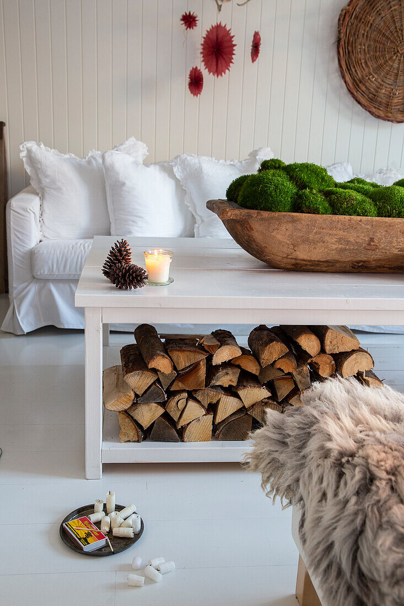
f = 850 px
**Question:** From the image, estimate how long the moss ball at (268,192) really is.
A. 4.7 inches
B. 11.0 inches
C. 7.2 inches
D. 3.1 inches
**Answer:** C

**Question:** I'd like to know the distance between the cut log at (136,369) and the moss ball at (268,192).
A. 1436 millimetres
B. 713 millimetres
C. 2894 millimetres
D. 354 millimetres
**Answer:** B

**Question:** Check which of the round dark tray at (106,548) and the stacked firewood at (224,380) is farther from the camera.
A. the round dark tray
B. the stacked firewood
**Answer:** B

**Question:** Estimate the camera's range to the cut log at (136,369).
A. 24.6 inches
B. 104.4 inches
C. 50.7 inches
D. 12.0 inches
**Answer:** B

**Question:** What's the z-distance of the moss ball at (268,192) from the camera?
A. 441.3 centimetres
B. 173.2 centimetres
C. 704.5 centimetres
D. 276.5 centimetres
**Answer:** D

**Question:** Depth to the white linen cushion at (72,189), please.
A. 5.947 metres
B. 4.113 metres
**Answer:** B

